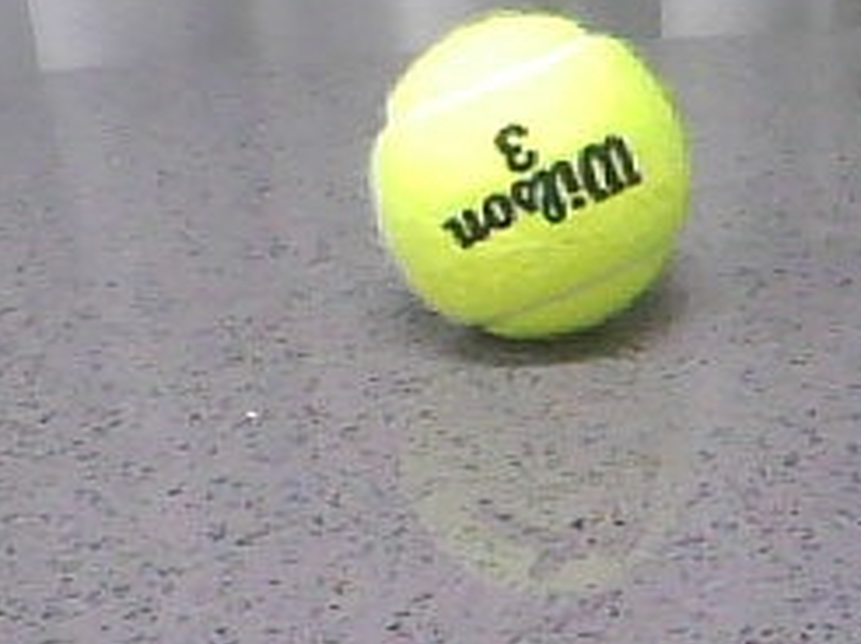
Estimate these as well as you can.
Grasp planning: width of the tennis ball at x=530, y=159?
Answer: 66 mm
